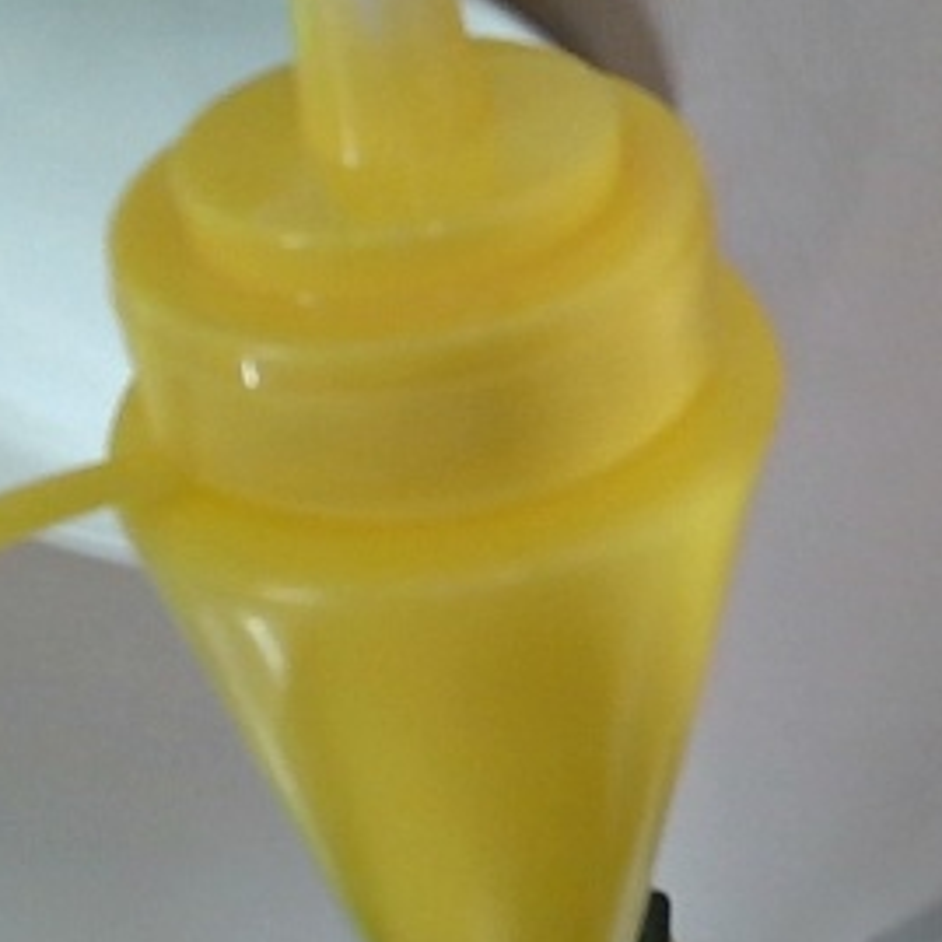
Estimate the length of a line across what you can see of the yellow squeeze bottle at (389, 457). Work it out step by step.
True size: about 4.6 cm
Edges: (126, 399), (738, 534)
Size in the image = sqrt((738 - 126)^2 + (534 - 399)^2) = 627 px
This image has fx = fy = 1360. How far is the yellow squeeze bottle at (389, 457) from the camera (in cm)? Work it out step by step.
Distance from the camera = focal length * true size / size in the image = 1360 * 4.6 / 627 = 10.0 cm
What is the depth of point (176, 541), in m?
0.093
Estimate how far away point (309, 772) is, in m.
0.098
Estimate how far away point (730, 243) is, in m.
0.297
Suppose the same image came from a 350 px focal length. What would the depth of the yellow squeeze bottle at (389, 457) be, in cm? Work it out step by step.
Distance from the camera = focal length * true size / size in the image = 350 * 4.6 / 627 = 2.6 cm
